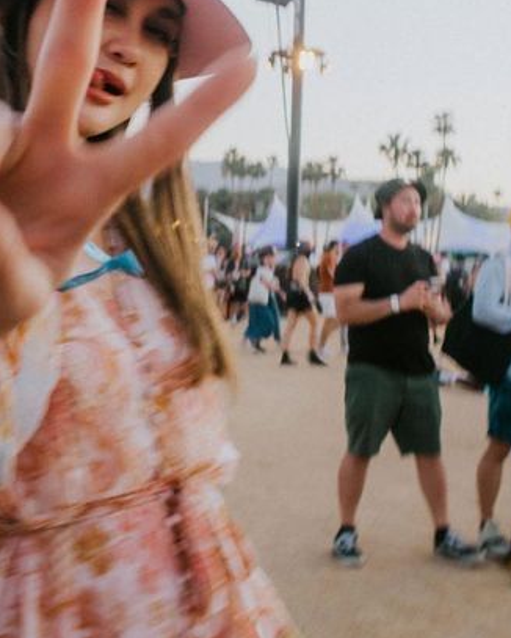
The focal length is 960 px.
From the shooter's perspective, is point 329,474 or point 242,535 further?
point 329,474

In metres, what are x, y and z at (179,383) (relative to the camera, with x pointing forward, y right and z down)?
(1.28, -0.10, 0.09)

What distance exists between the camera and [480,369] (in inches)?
202

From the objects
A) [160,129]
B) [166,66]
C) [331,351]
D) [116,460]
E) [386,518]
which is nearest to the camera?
[160,129]

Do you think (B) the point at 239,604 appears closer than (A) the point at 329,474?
Yes

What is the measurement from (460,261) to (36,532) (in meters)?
37.9

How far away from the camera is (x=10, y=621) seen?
1197mm

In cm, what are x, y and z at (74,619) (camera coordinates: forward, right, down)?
(119, -22, 37)

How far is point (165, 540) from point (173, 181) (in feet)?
1.92

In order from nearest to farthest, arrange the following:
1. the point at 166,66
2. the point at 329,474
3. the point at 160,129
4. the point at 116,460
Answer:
the point at 160,129 < the point at 116,460 < the point at 166,66 < the point at 329,474

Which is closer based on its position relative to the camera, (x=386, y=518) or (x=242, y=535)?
(x=242, y=535)

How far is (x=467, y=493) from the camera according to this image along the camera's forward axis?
20.7 ft

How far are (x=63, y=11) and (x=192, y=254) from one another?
663 millimetres

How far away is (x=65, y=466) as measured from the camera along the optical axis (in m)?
1.16

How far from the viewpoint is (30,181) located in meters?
0.87

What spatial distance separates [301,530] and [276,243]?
88.7ft

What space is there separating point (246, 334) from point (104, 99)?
13513mm

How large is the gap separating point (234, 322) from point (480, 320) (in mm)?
14231

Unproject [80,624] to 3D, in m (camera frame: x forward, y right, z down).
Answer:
(1.19, -0.21, 0.37)

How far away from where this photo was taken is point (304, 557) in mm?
4898

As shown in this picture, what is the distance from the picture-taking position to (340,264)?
4915 mm

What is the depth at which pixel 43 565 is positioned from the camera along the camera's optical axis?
120 cm

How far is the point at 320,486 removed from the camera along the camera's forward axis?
637 cm
